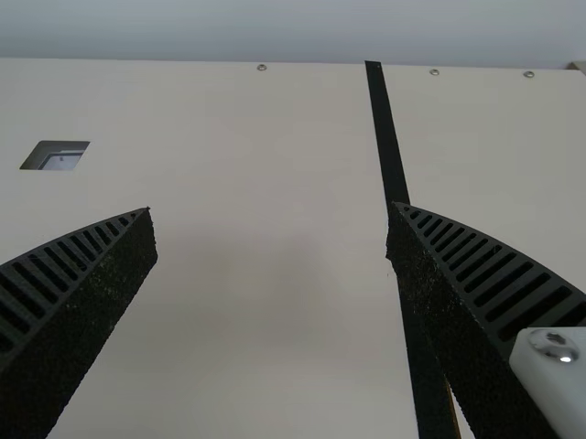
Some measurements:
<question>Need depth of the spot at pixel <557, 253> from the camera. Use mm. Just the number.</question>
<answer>337</answer>
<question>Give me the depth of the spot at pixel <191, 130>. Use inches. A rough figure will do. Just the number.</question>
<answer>18</answer>
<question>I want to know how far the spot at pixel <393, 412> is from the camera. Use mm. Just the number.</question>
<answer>252</answer>
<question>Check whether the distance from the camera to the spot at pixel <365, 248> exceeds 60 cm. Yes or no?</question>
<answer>no</answer>
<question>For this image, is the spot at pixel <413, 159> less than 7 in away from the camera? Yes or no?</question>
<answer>no</answer>
